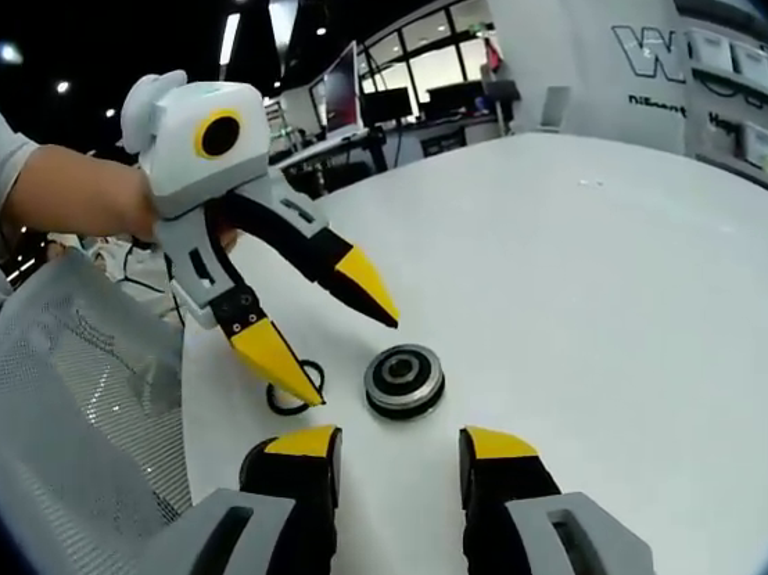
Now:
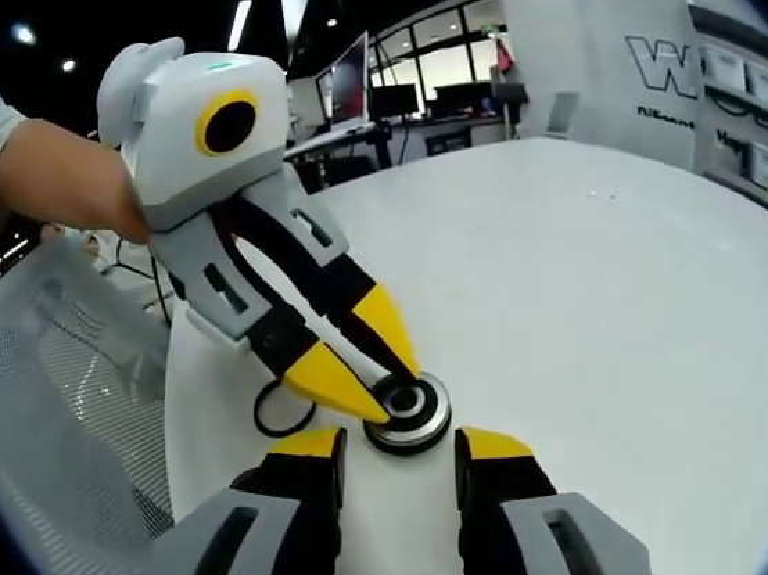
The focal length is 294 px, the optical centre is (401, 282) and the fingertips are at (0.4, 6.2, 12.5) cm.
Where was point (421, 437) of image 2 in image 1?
[415, 400]
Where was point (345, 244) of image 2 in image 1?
[326, 221]
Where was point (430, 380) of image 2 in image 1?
[424, 351]
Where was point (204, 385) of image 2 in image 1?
[219, 380]
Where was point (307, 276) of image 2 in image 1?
[296, 248]
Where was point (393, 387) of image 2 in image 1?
[390, 357]
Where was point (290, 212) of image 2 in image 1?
[279, 201]
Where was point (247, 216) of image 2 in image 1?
[241, 209]
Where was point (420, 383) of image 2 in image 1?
[415, 353]
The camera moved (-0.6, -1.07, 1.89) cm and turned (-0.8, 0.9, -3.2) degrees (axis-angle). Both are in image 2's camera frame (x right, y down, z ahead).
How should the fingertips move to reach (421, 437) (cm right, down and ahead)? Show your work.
Match in image 1: (415, 400)
Lens distortion: too large to triangulate
Depth ≈ 11.5 cm
Right of the camera ≈ 0.9 cm
Down from the camera ≈ 6.7 cm
Offset = (right, down, depth) - fingertips = (0.9, 6.7, 11.5) - (0.4, 6.2, 12.5) = (0.5, 0.5, -1.0) cm
If I closed now, would that point be between the fingertips? yes
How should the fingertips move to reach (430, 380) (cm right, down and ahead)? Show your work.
Match in image 1: (424, 351)
Lens distortion: small
Corrected for the turn = (424, 351) rotated by (0.8, -0.9, 3.2) degrees = (416, 348)
Parallax in y = 348 - 380 = -32 px
Pixels from centre = 348 - 282 = 66 px
Depth = (focal length × move down - pixels from centre × move ahead) / parallax = (294 × (-1.07) - 66 × 1.89) / (-32) = (-314.58 - 124.74) / (-32) = -439.32 / (-32) = 13.7 cm
Right of the camera ≈ 1.4 cm
Down from the camera ≈ 4.8 cm
Offset = (right, down, depth) - fingertips = (1.4, 4.8, 13.7) - (0.4, 6.2, 12.5) = (1.0, -1.4, 1.2) cm
If I closed now, would that point be between the fingertips? maybe
